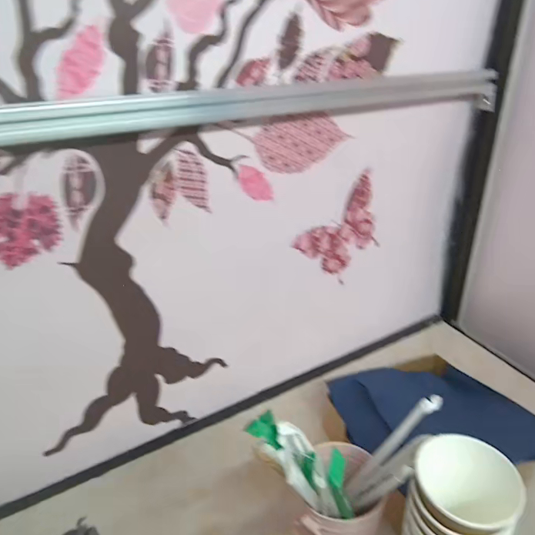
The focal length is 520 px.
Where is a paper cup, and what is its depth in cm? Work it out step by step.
Position in the image: (466, 479)
Endpoints: (416, 485), (523, 485)
Size in the image = 523 − 416 = 107 px
True size ≈ 8.9 cm
Distance from the camera = focal length × true size / size in the image = 520 × 8.9 / 107 = 43.3 cm
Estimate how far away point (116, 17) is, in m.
0.518
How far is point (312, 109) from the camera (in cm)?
66.6
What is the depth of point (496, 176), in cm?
94.2
